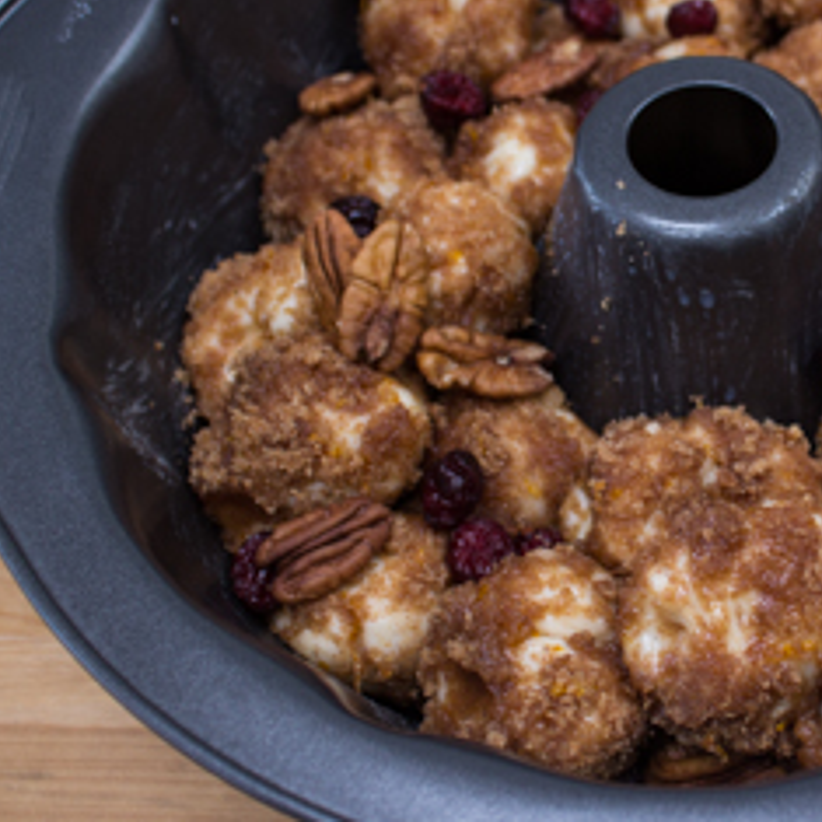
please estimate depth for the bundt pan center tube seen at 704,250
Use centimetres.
Close to 41.6 centimetres.
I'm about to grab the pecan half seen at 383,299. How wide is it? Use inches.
I'd put it at 0.6 inches.
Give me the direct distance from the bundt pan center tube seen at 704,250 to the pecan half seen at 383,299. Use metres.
Close to 0.066 metres.
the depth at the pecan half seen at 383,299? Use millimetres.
I'd say 426 millimetres.
